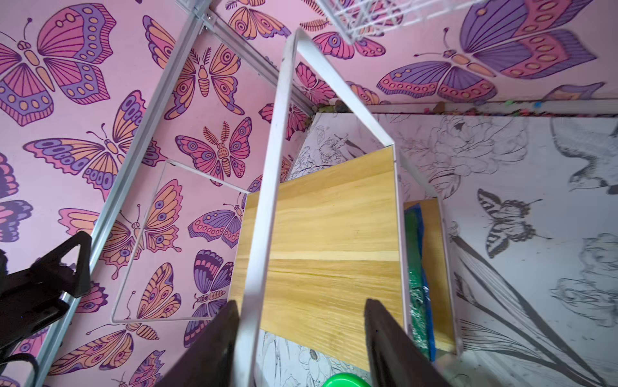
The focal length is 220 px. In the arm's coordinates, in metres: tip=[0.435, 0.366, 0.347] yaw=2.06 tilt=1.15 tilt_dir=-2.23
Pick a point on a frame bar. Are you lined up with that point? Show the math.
Frame bar: at (264, 267)
Spot straight below the gripper: (464, 323)
Error right in the picture ≈ -0.006 m
Error up in the picture ≈ 0.016 m
Picture right, in the arm's axes = (cos(yaw), sin(yaw)) = (cos(2.06), sin(2.06)) = (-0.470, 0.883)
Picture up, in the arm's axes = (-sin(yaw), cos(yaw)) = (-0.883, -0.470)
Move = error right · picture right + error up · picture up = -0.006 · (-0.470, 0.883) + 0.016 · (-0.883, -0.470) = (-0.011, -0.013) m
Target = tip + move = (0.435, 0.366) + (-0.011, -0.013) = (0.424, 0.353) m
Distance to move = √((-0.011)² + (-0.013)²) = 0.017 m
Lined up (within 0.02 m)? 0.017 < 0.02, so yes
